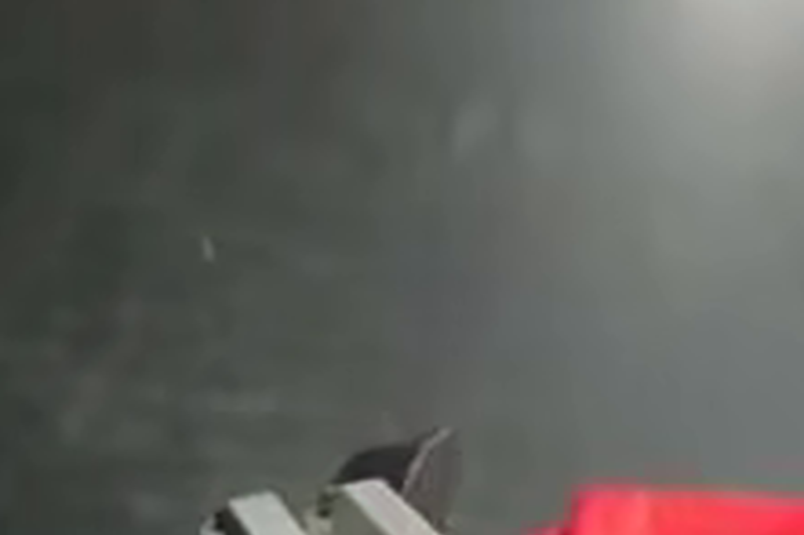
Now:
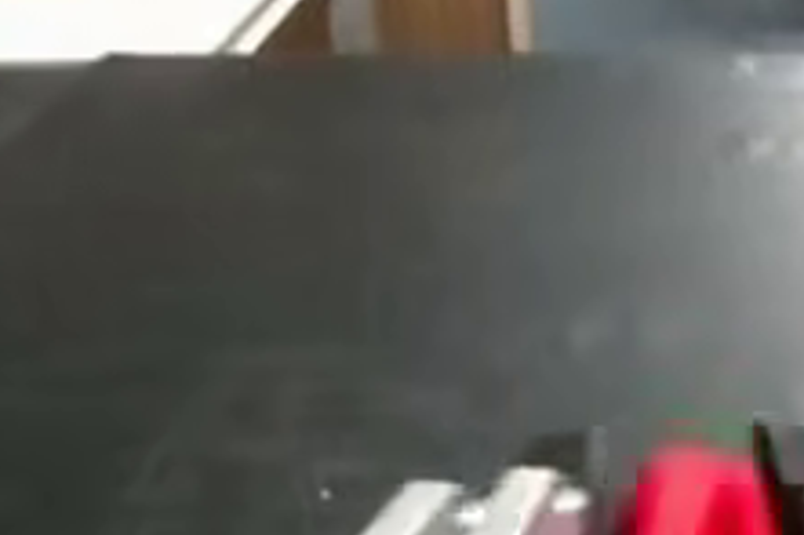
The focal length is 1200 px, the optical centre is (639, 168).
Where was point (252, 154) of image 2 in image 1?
out of view
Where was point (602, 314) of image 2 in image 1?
[484, 115]
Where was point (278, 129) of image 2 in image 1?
out of view
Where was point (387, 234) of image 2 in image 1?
out of view
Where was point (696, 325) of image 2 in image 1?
[571, 141]
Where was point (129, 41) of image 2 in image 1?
out of view
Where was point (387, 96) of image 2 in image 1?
out of view
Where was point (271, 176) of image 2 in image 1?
out of view
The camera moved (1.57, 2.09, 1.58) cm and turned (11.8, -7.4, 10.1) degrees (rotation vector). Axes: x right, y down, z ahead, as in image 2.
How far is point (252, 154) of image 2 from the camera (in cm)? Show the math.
In image 1: out of view, so can't triangulate
Depth ≈ 45.3 cm
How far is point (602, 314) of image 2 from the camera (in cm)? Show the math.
In image 1: (484, 115)
Lens distortion: small
Corrected for the turn = (484, 115) rotated by (-11.8, 7.4, -10.1) degrees = (654, 377)
Disparity in y = 377 - 314 = 63 px
Pixels from centre = 377 - 168 = 209 px
Depth = (focal length · move down - pixels from centre · move ahead) / disparity = (1200 · 2.09 - 209 · 1.58) / 63 = (2508 - 330.22) / 63 = 2177.78 / 63 = 34.6 cm
